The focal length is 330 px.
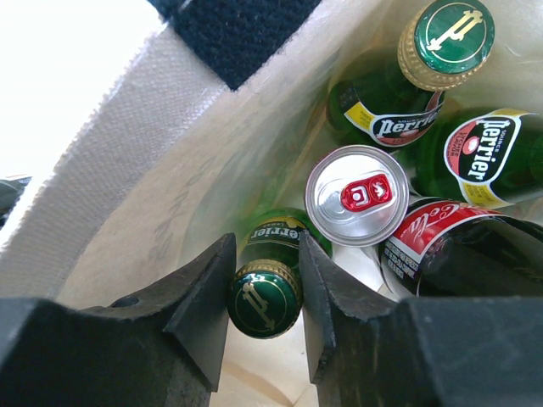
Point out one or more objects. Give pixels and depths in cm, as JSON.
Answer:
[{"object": "bag", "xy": [127, 161], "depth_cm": 6.4}, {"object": "cola bottle", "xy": [433, 242], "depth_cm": 13.3}, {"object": "green Perrier bottle", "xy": [265, 298], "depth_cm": 11.8}, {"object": "silver can", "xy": [356, 195], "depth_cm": 16.6}]

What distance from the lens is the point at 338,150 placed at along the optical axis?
0.166 metres

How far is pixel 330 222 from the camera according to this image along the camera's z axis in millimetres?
170

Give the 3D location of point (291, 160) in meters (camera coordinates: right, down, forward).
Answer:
(0.011, -0.033, 0.274)

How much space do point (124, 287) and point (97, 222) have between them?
0.174 ft

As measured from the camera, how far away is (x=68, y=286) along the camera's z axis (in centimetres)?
8.0

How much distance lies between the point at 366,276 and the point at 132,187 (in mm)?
265

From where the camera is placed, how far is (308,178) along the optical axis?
6.64 inches

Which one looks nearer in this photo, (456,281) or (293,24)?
(293,24)

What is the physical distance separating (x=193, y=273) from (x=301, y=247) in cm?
5.4

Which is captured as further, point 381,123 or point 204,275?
point 381,123

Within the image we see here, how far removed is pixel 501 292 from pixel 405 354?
0.083 m

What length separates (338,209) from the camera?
0.552 ft

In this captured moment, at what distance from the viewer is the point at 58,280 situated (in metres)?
0.074

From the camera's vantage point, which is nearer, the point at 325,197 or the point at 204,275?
the point at 204,275

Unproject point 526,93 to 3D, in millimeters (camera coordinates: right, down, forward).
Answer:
(125, -54, 166)

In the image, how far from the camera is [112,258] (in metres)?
0.092

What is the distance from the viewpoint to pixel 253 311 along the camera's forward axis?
11.9 centimetres
